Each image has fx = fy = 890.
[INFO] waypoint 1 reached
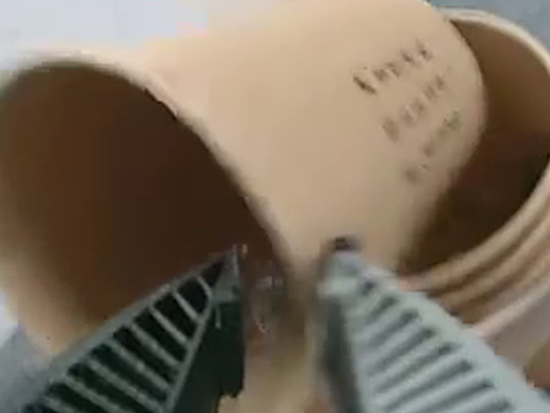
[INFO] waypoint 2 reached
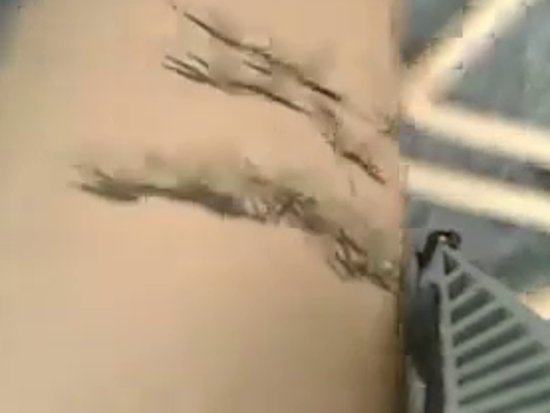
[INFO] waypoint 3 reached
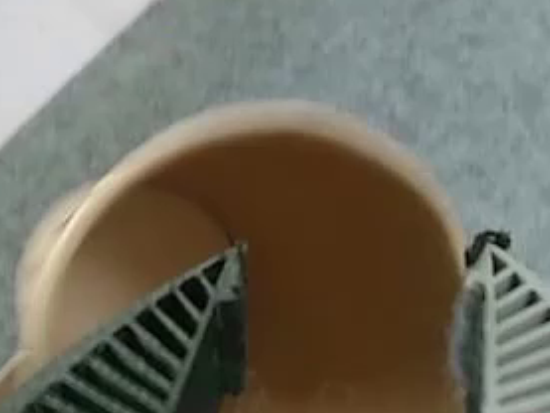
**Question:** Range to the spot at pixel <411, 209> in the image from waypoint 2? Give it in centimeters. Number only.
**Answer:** 17.1

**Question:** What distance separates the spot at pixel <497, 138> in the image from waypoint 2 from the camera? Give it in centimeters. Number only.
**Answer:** 15.9

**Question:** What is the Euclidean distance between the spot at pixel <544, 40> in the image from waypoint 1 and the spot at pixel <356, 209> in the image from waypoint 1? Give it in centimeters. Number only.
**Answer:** 32.4

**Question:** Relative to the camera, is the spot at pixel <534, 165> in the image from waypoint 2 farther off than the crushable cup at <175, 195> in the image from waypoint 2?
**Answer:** yes

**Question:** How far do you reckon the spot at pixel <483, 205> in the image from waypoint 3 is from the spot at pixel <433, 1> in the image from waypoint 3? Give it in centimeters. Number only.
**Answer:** 15.7

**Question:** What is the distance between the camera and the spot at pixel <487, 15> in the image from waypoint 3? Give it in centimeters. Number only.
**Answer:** 51.4

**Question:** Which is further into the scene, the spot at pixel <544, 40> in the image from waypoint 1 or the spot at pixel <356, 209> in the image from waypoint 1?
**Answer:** spot at pixel <544, 40> in the image from waypoint 1

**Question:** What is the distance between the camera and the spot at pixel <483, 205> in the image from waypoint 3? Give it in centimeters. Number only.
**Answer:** 43.4

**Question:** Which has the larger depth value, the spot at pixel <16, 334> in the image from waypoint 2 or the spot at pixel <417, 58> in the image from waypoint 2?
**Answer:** spot at pixel <417, 58> in the image from waypoint 2

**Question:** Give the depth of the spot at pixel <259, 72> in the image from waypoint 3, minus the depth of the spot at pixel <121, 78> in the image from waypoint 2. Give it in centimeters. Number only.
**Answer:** 41.8

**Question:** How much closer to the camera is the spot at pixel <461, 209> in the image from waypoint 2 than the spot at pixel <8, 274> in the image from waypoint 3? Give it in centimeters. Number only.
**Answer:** 30.4

